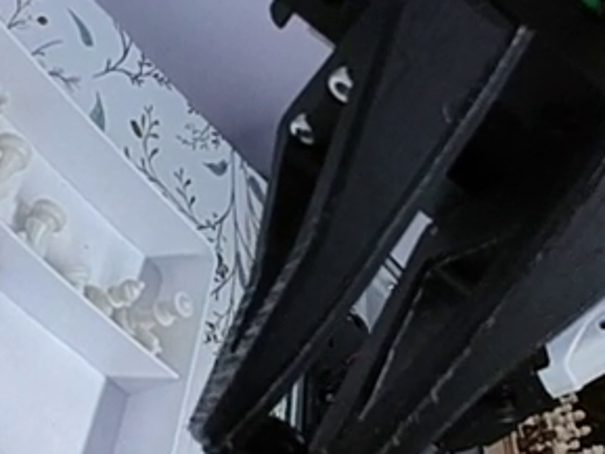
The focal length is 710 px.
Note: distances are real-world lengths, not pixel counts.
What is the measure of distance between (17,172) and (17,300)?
0.205 feet

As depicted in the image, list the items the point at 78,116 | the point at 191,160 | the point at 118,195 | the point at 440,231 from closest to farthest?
the point at 440,231 < the point at 78,116 < the point at 118,195 < the point at 191,160

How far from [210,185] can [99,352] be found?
0.589ft

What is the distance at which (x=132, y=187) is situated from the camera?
0.340m

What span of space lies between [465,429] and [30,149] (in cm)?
27.1

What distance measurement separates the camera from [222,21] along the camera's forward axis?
0.468 m

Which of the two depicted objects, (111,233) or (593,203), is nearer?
(593,203)

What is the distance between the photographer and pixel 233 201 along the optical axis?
1.565 feet

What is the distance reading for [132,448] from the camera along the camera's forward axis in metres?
0.295

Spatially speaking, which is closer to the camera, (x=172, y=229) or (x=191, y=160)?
(x=172, y=229)

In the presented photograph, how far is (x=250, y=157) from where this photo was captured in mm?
552

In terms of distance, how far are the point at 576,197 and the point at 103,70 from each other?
1.151ft

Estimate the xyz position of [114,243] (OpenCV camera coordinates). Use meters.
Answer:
(-0.094, 0.010, 0.350)

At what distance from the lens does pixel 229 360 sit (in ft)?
0.341

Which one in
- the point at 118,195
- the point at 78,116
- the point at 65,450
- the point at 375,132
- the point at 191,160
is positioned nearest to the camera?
the point at 375,132

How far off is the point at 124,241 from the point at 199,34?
0.182 m

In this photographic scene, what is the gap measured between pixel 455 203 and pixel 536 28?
0.040m

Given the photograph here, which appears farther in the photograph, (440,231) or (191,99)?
(191,99)

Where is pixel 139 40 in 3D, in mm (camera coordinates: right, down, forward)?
(-113, -127, 472)

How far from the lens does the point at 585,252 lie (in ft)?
0.347

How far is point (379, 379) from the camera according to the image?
0.110 metres

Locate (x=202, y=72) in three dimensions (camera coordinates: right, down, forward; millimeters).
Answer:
(-71, -109, 494)

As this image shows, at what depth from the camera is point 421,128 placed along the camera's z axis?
0.102 meters
